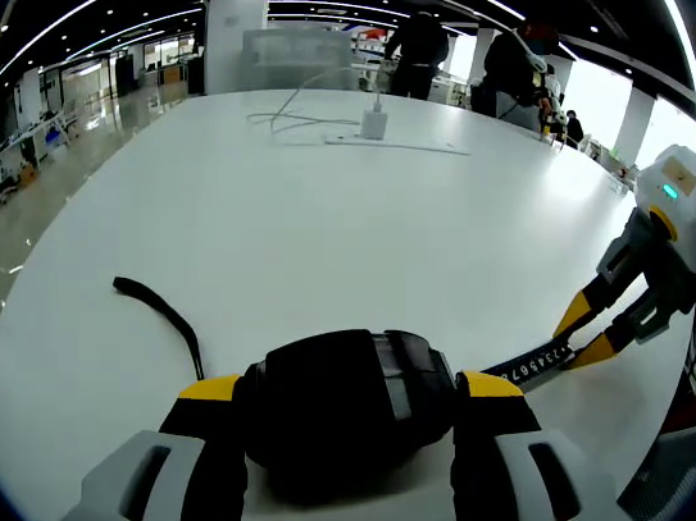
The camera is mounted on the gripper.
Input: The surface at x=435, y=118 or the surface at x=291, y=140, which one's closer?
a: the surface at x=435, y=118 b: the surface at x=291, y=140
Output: b: the surface at x=291, y=140
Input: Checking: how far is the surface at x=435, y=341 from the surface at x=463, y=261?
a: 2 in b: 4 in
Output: b: 4 in
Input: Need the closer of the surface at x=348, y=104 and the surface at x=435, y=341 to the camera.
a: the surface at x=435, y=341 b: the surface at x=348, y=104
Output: a: the surface at x=435, y=341
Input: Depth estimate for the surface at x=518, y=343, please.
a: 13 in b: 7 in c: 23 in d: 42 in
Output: b: 7 in
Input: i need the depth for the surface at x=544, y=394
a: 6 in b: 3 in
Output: a: 6 in
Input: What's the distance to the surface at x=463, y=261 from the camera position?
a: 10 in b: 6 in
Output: a: 10 in
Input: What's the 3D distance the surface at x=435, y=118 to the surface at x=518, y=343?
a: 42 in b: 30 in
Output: b: 30 in
